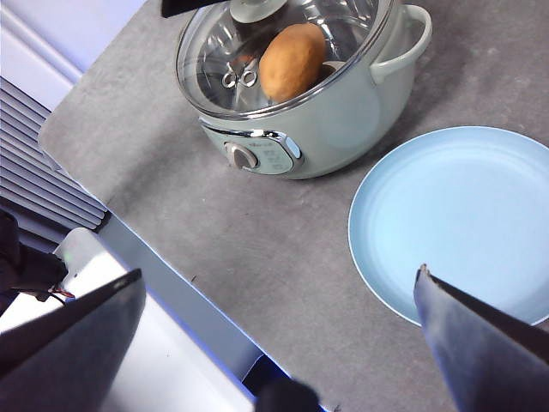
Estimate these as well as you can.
For this frame, decide whether the end effector is aligned with the brown potato at (290, 63) to within 1 inch.
Answer:
Nope.
Is the plate at (456, 201) positioned less than 25 inches from the arm's fingertips?
Answer:
Yep.
Could you tell me how far to the left or right the lid at (220, 49) is from the fingers? Use a full sentence.
Answer:
Measured sideways from the fingers, the position of the lid at (220, 49) is 2.8 inches left.
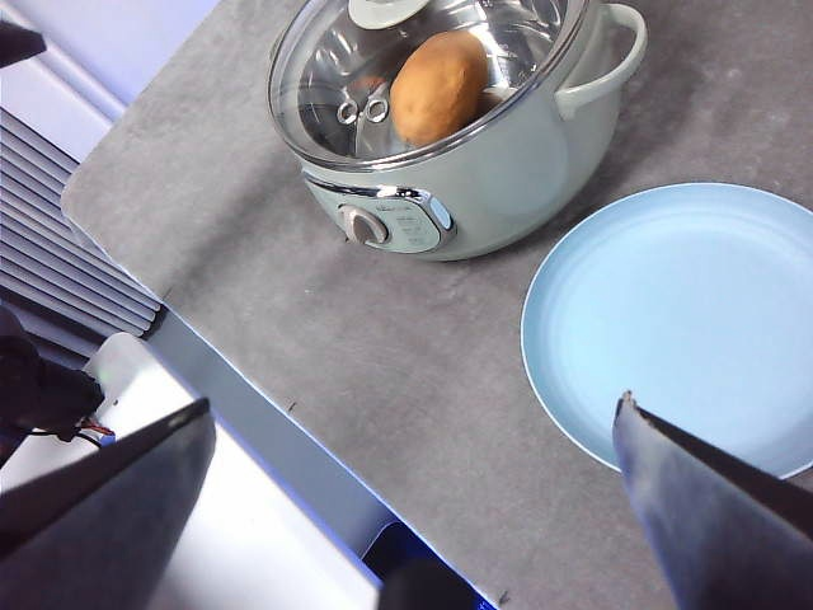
Is the plate at (673, 298) positioned less than 25 inches from the arm's fingertips?
Answer:
Yep.
Could you tell me how far to the left or right the lid at (334, 66) is from the fingers? Use a full sentence.
Answer:
Measured sideways from the fingers, the position of the lid at (334, 66) is 2.6 inches left.
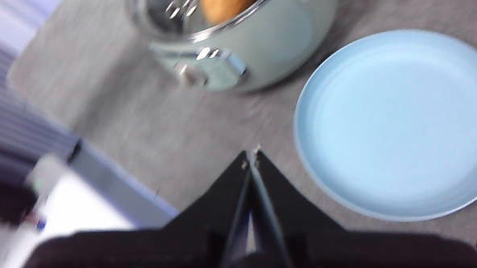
Is the plate at (399, 111) positioned less than 8 inches from the arm's fingertips?
Answer:
Nope.
